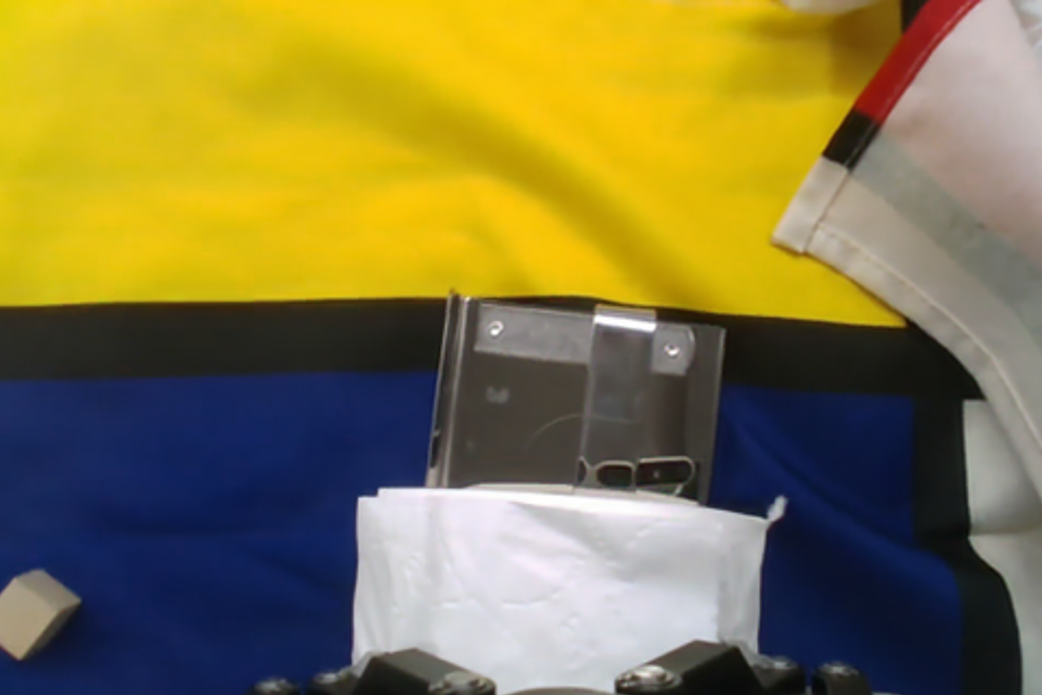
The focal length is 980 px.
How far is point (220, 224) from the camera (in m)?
0.354
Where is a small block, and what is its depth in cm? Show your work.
Pixel: (33, 607)
Opposite edges: (2, 591), (54, 634)
Size in the image = sqrt((54 - 2)**2 + (634 - 591)**2) = 67 px
True size ~ 2.1 cm
Distance = focal length * true size / size in the image = 980 * 2.1 / 67 = 30.7 cm
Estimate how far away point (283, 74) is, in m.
0.360
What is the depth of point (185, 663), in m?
0.341
